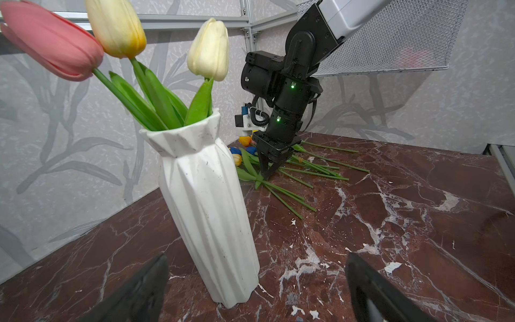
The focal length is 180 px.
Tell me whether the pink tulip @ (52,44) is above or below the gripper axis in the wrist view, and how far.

Jog 3.8 inches up.

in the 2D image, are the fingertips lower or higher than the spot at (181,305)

In the 2D image, the fingertips appear higher than the spot at (181,305).

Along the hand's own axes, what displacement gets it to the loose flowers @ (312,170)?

The hand-frame displacement from the fingertips to the loose flowers @ (312,170) is 6.1 inches to the right, 6.1 inches down and 14.3 inches forward.

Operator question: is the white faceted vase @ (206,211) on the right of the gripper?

nope

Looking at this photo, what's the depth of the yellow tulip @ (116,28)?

Roughly 5.0 inches from the viewpoint.

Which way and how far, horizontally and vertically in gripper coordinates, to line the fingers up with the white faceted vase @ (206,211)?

It's 1.8 inches to the left and 1.2 inches down in the gripper's frame.

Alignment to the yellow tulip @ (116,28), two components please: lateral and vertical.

3.8 inches to the left and 4.3 inches up.

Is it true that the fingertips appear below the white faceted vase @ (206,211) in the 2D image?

Yep.

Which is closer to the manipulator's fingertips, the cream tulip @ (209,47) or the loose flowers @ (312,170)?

The cream tulip is nearest.

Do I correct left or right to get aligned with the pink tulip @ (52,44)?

That's left.

